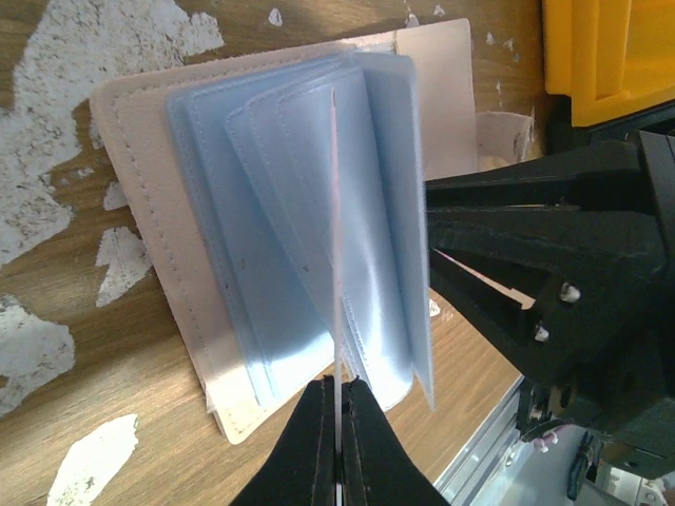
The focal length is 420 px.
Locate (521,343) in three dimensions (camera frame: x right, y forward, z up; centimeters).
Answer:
(6.2, 13.8, -2.9)

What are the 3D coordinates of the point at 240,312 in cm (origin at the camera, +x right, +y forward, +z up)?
(-2.7, 11.9, -1.6)

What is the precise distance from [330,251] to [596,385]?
0.299 ft

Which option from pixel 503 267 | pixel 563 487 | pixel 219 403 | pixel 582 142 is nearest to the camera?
pixel 219 403

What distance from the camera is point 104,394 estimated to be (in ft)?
0.322

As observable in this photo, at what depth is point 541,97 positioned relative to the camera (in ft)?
0.869

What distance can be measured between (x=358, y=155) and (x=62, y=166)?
65 mm

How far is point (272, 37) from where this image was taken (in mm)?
112

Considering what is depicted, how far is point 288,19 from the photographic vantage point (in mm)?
114

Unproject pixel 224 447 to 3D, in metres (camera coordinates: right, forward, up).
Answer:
(-0.035, 0.129, -0.060)

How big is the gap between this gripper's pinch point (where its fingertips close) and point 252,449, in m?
0.060

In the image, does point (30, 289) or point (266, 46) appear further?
point (266, 46)

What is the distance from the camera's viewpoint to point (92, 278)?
3.58 inches

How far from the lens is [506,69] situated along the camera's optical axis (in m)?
0.220

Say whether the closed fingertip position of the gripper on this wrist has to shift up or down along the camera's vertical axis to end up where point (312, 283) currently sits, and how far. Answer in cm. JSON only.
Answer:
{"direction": "up", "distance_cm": 2.7}

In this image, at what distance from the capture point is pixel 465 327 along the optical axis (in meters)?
0.250

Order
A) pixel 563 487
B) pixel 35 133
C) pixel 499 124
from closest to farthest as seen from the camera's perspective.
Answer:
pixel 35 133 → pixel 499 124 → pixel 563 487

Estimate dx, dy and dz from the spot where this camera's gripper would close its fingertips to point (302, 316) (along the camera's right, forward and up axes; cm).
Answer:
(-1.1, 3.4, 1.6)

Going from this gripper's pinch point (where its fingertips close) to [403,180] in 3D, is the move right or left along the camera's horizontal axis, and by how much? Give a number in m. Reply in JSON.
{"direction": "right", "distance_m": 0.018}

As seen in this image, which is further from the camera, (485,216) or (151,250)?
(485,216)

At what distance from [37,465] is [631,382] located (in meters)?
0.150

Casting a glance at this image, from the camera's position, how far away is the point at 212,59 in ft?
0.331

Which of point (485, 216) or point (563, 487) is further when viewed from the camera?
point (563, 487)

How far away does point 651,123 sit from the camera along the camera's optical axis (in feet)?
0.786

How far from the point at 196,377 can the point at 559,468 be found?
26.47 inches

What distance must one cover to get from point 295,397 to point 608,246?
0.355 ft

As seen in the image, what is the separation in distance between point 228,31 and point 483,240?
0.294 feet
